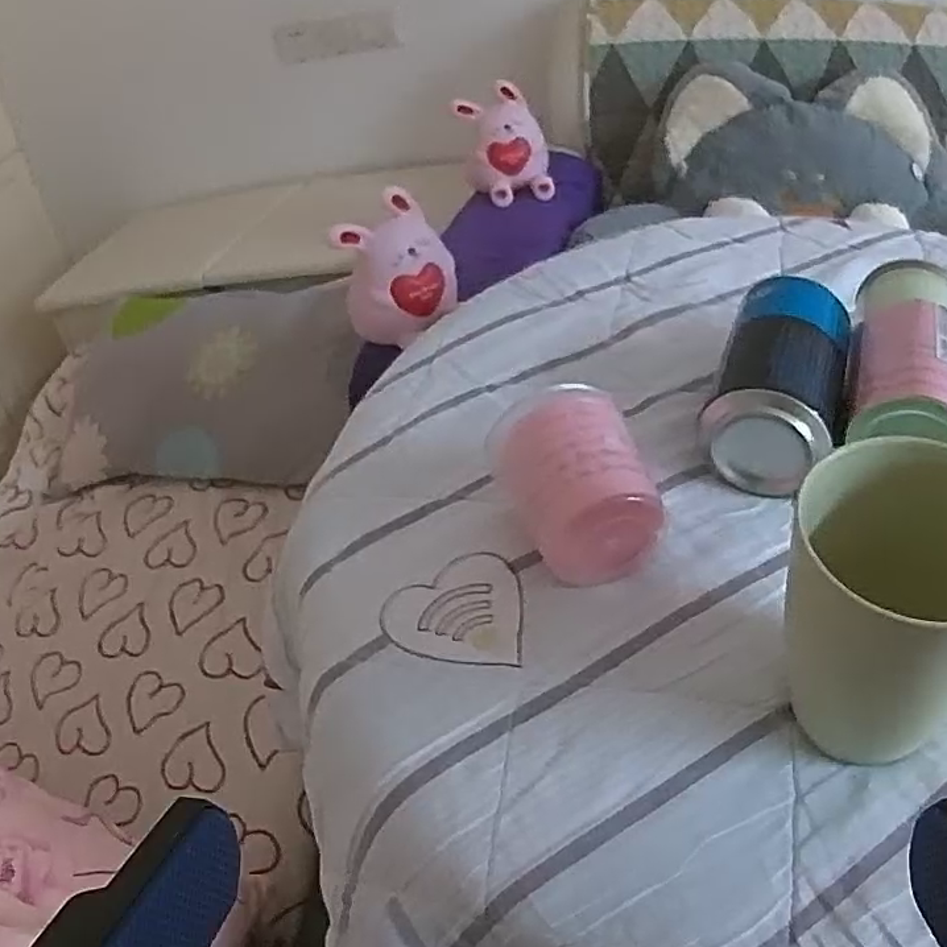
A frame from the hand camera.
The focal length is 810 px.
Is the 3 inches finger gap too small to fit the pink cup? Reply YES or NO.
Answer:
NO.
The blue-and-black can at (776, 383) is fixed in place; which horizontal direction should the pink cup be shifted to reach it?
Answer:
Right.
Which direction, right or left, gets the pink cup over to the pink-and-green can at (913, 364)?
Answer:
Right.
